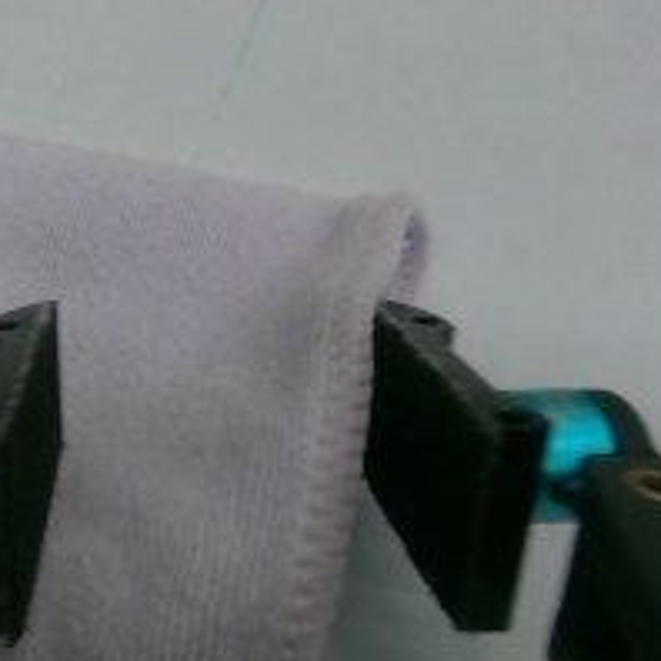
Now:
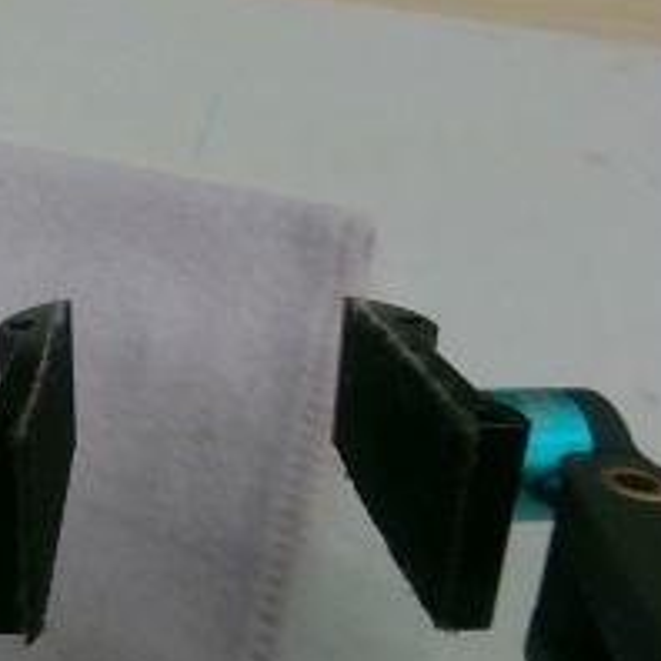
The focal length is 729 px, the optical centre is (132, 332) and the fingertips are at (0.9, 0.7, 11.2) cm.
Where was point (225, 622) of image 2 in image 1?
[243, 623]
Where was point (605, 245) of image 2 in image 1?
out of view
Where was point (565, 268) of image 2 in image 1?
out of view
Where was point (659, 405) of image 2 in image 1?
out of view
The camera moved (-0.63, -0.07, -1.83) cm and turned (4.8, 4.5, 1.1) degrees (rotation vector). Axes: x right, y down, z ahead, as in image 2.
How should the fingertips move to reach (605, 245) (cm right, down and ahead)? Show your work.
Same point in image 1: out of view, so can't triangulate
Depth ~ 15.8 cm
Right of the camera = (x - centre x) * depth / focal length = (605 - 132) * 15.8 / 729 = 10.3 cm
Down from the camera = (y - centre y) * depth / focal length = (245 - 332) * 15.8 / 729 = -1.9 cm
From the fingertips = (right, down, depth) - fingertips = (10.3, -1.9, 15.8) - (0.9, 0.7, 11.2) = (9.4, -2.6, 4.6) cm
Between the fingers? no
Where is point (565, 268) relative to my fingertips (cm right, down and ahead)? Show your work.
Same point in image 1: out of view, so can't triangulate
Depth ~ 15.5 cm
Right of the camera = (x - centre x) * depth / focal length = (565 - 132) * 15.5 / 729 = 9.2 cm
Down from the camera = (y - centre y) * depth / focal length = (268 - 332) * 15.5 / 729 = -1.4 cm
From the fingertips = (right, down, depth) - fingertips = (9.2, -1.4, 15.5) - (0.9, 0.7, 11.2) = (8.3, -2.1, 4.3) cm
Between the fingers? no
